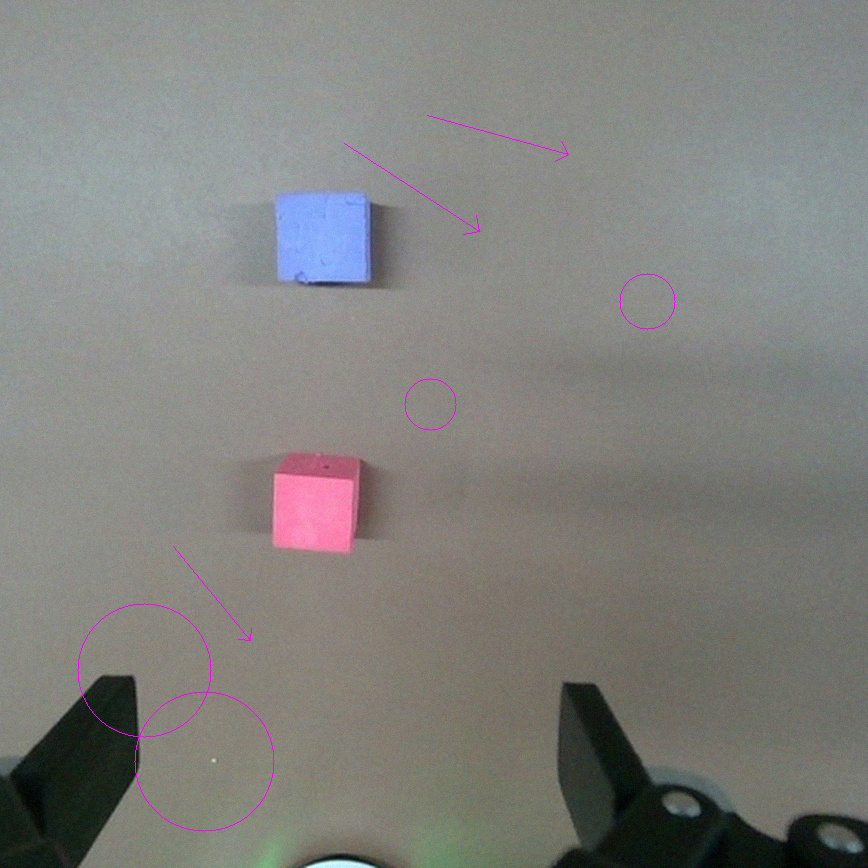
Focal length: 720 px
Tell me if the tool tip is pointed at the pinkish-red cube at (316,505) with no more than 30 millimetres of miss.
no
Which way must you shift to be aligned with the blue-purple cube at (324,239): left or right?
left
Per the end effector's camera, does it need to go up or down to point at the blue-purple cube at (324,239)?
up
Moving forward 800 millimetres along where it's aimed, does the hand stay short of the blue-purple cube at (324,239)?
no
